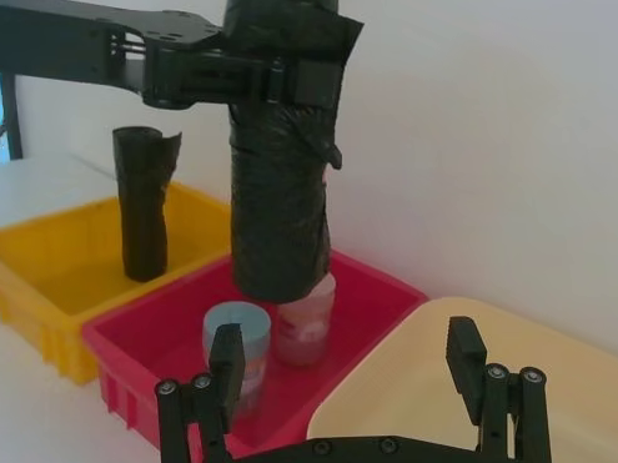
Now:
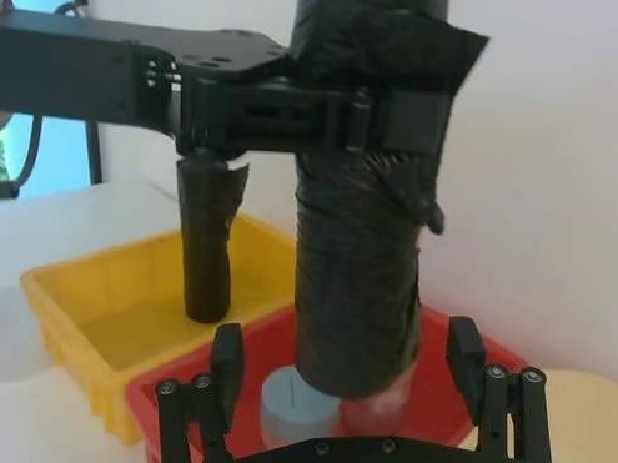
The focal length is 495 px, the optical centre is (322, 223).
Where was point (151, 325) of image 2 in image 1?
[92, 284]
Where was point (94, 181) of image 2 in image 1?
[14, 157]
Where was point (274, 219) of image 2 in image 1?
[202, 186]
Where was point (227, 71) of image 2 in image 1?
[181, 43]
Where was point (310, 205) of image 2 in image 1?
[241, 148]
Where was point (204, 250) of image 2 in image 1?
[141, 212]
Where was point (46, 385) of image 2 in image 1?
out of view
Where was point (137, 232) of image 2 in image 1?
[69, 203]
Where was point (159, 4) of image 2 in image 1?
out of view
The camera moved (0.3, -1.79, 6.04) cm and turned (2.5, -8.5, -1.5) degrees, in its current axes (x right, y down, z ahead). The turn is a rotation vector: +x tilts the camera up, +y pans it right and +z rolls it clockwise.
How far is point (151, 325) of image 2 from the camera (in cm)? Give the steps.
In image 1: (92, 284)
Lens distortion: small
Corrected for the turn = (92, 284) rotated by (-2.5, 8.5, 1.5) degrees = (173, 297)
Parallax in y = 297 - 325 = -28 px
Pixels from centre = 297 - 223 = 74 px
Depth = (focal length * move down - pixels from centre * move ahead) / parallax = (495 * (-1.79) - 74 * 6.04) / (-28) = (-886.05 - 446.96) / (-28) = -1333.01 / (-28) = 47.6 cm
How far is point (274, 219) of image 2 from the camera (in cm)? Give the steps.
In image 1: (202, 186)
Lens distortion: small
Corrected for the turn = (202, 186) rotated by (-2.5, 8.5, 1.5) degrees = (278, 206)
Parallax in y = 206 - 219 = -13 px
Pixels from centre = 206 - 223 = -17 px
Depth = (focal length * move down - pixels from centre * move ahead) / parallax = (495 * (-1.79) - (-17) * 6.04) / (-13) = (-886.05 - (-102.68)) / (-13) = -783.37 / (-13) = 60.3 cm
